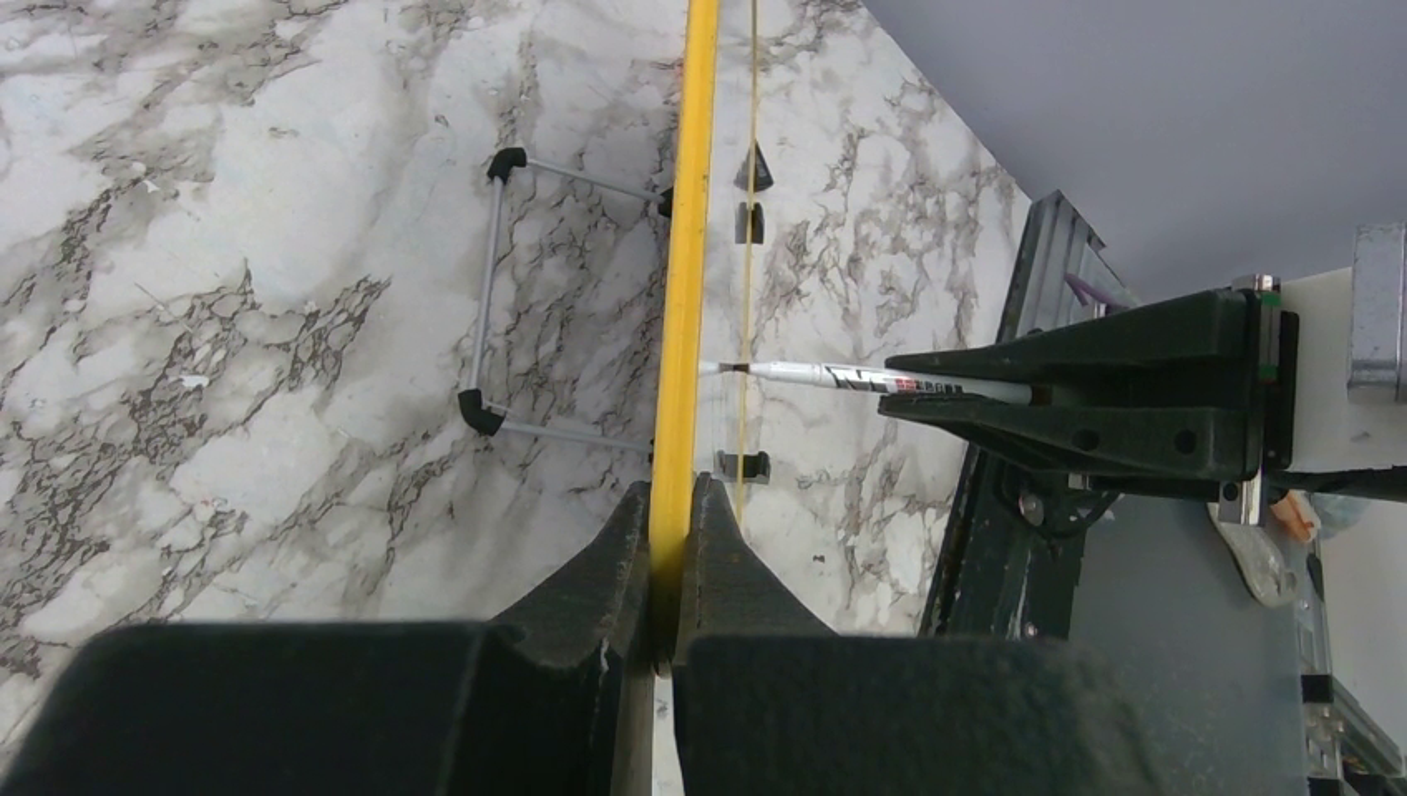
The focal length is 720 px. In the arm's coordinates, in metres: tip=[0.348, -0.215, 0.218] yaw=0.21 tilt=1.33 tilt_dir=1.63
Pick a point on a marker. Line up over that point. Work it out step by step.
Marker: at (842, 377)
Going straight down, the gripper lands at: (440, 613)
Error right in the picture: about 0.113 m
Error up in the picture: about 0.083 m
Picture right, in the arm's axes = (cos(yaw), sin(yaw)) = (cos(0.21), sin(0.21)) = (0.978, 0.208)
Picture up, in the arm's axes = (-sin(yaw), cos(yaw)) = (-0.208, 0.978)
Move = error right * picture right + error up * picture up = 0.113 * (0.978, 0.208) + 0.083 * (-0.208, 0.978) = (0.093, 0.105) m
Target = tip + move = (0.348, -0.215) + (0.093, 0.105) = (0.441, -0.110) m
Distance to move = sqrt(0.093^2 + 0.105^2) = 0.140 m
Lined up already (within 0.02 m)? 0.140 >= 0.02, so no
